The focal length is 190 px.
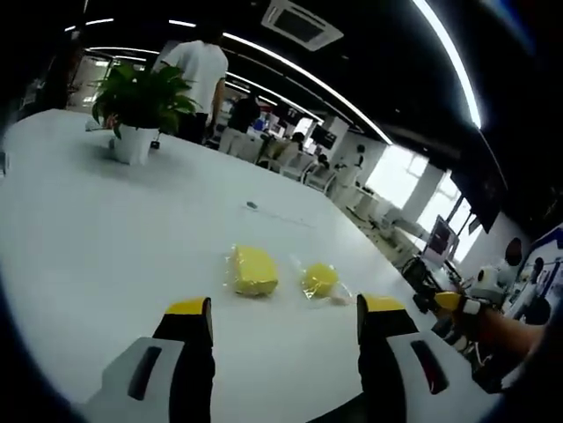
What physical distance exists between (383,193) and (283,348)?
5.662 m

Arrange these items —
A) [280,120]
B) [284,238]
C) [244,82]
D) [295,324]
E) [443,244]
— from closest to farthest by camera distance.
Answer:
[295,324] < [284,238] < [443,244] < [280,120] < [244,82]

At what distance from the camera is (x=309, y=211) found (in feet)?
2.885

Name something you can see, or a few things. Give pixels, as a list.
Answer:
- white bench (106, 229)

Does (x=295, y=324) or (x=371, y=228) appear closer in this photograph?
(x=295, y=324)

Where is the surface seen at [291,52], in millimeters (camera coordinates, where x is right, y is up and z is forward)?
(140, 3340, 2845)

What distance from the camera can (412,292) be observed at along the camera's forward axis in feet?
2.073

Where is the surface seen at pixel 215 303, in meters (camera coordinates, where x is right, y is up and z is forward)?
(-0.110, -0.144, 0.254)

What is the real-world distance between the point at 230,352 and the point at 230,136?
2885mm

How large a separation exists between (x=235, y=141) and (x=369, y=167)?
15.080 feet

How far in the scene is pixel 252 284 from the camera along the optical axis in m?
0.293

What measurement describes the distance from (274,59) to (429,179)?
17.200 ft

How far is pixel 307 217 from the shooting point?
794 millimetres

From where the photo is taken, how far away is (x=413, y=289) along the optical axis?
2.145 ft

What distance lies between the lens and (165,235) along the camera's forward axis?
0.314 meters

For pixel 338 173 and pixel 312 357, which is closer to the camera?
pixel 312 357

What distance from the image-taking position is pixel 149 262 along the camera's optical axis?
24.3 cm

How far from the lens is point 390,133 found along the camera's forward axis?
4.455 m
